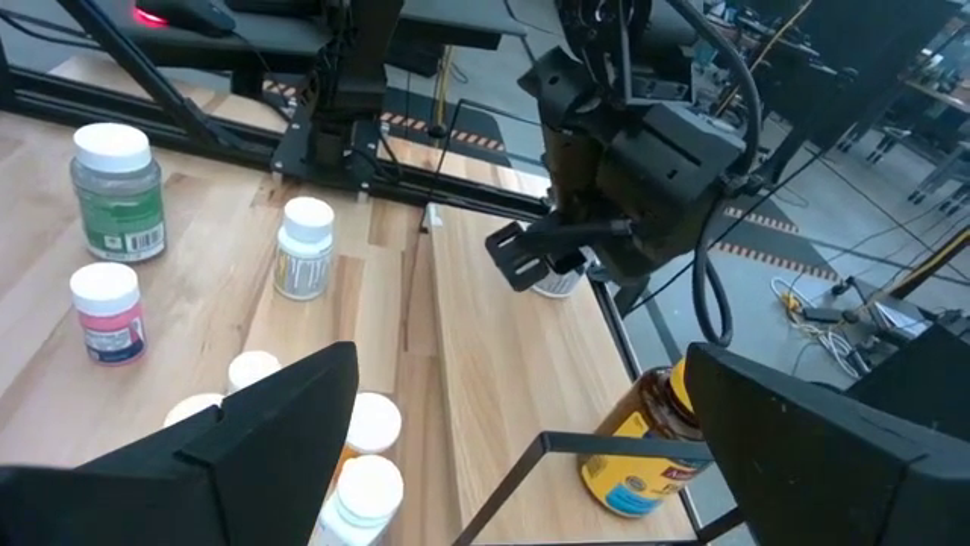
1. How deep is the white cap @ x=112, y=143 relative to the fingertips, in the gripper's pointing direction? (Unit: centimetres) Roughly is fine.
31 cm
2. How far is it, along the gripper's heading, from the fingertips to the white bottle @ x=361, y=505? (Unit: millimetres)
127 mm
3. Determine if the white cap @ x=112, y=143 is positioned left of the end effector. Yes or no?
yes
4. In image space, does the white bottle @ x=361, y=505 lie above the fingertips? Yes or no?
no
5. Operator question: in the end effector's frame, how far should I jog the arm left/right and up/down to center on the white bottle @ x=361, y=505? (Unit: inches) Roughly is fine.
left: 3 in, down: 7 in
